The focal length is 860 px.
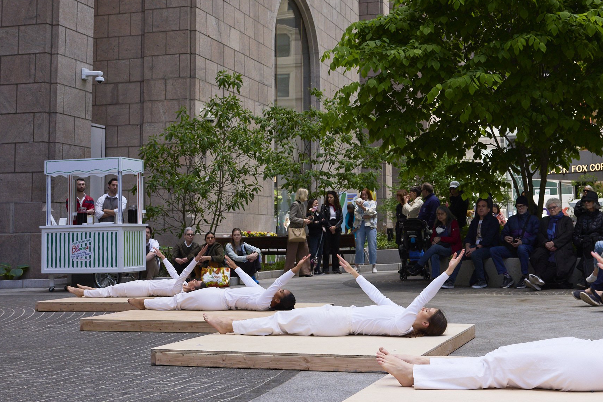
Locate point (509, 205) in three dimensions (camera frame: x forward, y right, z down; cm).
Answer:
(5042, 1225, 25)

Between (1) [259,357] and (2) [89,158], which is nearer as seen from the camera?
(1) [259,357]

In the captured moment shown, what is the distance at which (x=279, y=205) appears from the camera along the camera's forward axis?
27.5m

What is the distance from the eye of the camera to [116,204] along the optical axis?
53.0ft

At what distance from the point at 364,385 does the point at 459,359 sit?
98 cm

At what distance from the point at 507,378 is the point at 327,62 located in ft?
88.4

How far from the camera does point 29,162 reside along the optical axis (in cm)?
1741

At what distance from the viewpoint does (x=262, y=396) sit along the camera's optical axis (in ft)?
20.3

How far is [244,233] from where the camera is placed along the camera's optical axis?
23575 millimetres

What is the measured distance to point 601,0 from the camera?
14527mm

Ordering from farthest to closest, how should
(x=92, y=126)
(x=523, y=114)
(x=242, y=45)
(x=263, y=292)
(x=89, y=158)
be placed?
(x=242, y=45) > (x=92, y=126) > (x=89, y=158) > (x=523, y=114) > (x=263, y=292)

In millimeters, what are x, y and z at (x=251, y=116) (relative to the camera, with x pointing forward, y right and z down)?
(20178, -1164, -1963)

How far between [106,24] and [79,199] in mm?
7098

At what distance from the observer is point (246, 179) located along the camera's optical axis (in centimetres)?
2369

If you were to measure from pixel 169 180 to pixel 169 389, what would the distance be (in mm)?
12791

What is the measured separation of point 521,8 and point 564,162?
3652mm

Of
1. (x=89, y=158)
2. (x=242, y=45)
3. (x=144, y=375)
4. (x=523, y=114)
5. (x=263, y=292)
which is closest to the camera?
(x=144, y=375)

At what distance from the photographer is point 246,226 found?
2422 cm

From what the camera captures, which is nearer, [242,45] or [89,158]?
[89,158]

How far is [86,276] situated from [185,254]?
263cm

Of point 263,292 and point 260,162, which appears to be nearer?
point 263,292

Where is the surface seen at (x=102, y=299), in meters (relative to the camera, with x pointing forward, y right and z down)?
(13.08, -2.92, 1.44)

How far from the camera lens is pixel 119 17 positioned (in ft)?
72.2
